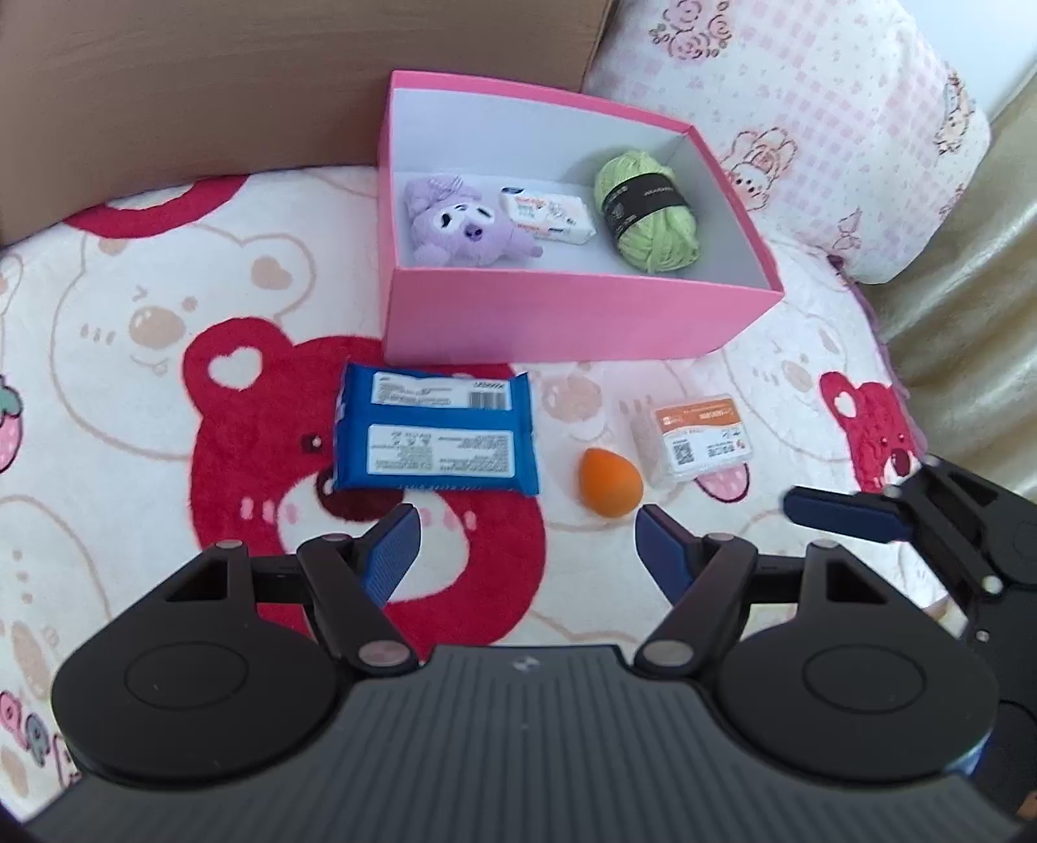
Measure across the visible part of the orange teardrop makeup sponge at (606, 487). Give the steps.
Physical span ≈ 4.3 cm
Edge pixels: (595, 514), (620, 455)
Apparent span = √((620 − 595)² + (514 − 455)²) = 64 px
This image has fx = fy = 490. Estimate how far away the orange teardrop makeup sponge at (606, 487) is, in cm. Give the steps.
Distance from the camera = focal length × physical span ÷ apparent span = 490 × 4.3 ÷ 64 = 32.9 cm
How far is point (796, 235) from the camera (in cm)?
53.6
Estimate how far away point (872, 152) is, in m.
0.422
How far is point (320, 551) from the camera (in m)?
0.091
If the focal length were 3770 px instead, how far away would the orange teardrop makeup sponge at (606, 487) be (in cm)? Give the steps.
Distance from the camera = focal length × physical span ÷ apparent span = 3770 × 4.3 ÷ 64 = 253.3 cm
